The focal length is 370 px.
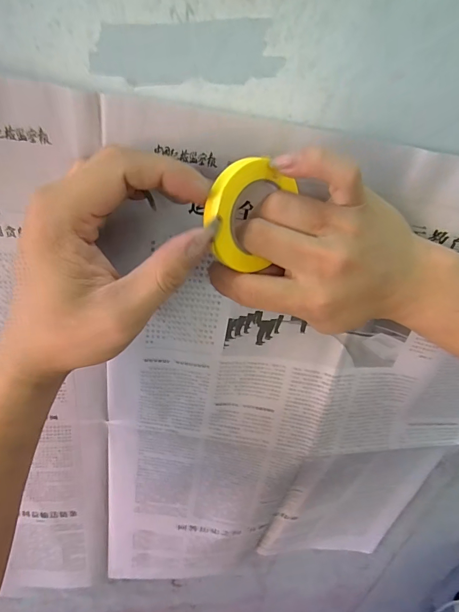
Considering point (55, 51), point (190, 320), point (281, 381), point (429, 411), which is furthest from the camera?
point (429, 411)

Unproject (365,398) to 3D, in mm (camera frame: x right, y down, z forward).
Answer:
(125, 86, 342)

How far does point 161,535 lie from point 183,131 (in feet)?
1.367

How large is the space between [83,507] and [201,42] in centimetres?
42.6

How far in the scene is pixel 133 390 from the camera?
32.1 centimetres

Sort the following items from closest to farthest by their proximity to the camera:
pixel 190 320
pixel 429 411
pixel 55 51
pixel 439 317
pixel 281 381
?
pixel 55 51
pixel 439 317
pixel 190 320
pixel 281 381
pixel 429 411

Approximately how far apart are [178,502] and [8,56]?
397mm

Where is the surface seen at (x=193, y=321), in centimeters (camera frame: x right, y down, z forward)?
(-2.8, 1.2, 28.8)

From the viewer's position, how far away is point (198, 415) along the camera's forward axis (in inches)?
13.29

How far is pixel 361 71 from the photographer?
0.211 m

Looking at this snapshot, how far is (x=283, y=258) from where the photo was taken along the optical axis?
21.1 centimetres

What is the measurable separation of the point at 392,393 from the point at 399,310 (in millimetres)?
130

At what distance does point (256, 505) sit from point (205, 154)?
34.7 centimetres

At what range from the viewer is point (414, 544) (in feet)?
1.919

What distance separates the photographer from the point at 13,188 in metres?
0.221

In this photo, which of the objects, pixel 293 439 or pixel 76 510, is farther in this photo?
pixel 76 510

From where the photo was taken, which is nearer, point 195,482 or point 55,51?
point 55,51

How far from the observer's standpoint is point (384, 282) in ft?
0.764

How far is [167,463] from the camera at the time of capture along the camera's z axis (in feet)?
1.198

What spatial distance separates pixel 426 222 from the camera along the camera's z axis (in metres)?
0.263

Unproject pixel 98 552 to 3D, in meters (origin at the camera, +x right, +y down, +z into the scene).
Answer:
(-0.154, 0.288, 0.434)

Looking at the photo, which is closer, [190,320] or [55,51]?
[55,51]

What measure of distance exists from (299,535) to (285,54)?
54.9 centimetres
